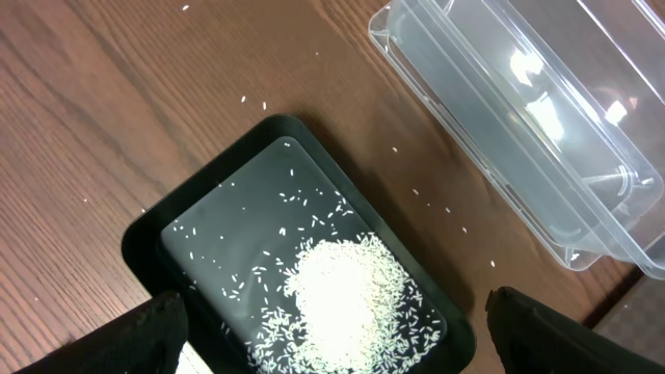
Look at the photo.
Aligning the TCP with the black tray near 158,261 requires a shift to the left.
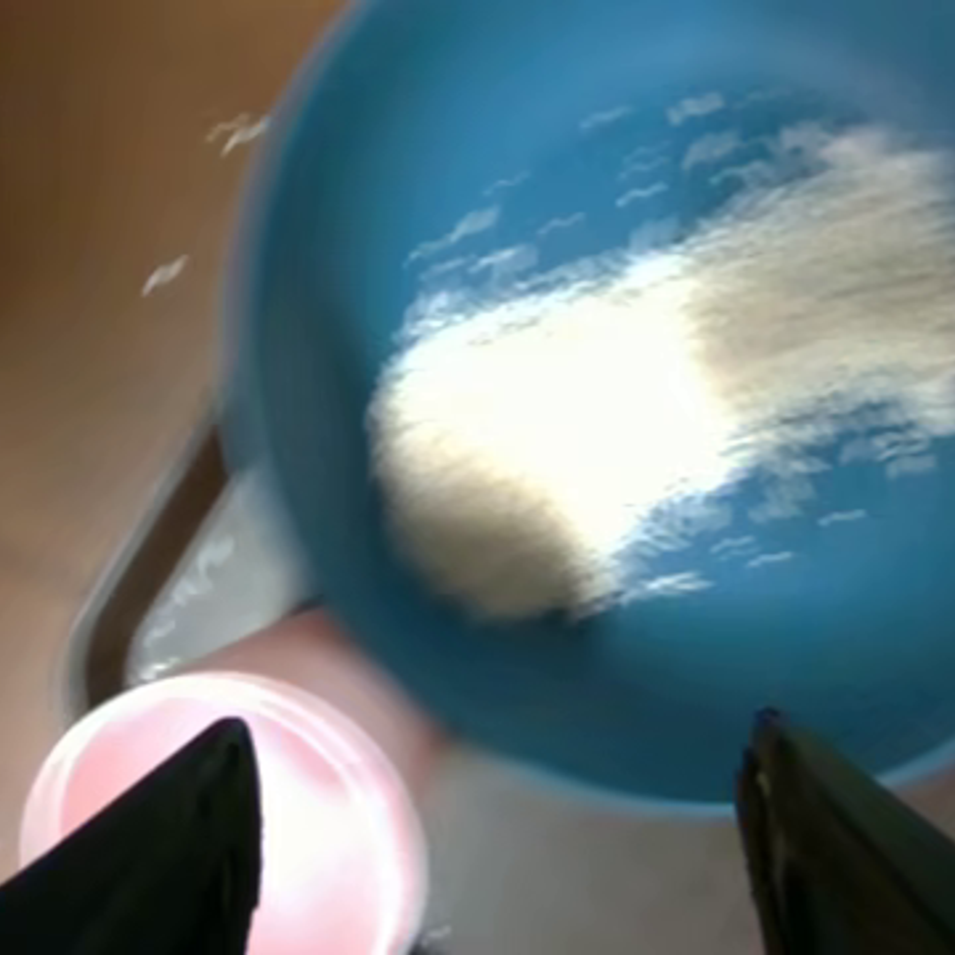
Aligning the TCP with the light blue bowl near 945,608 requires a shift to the right.
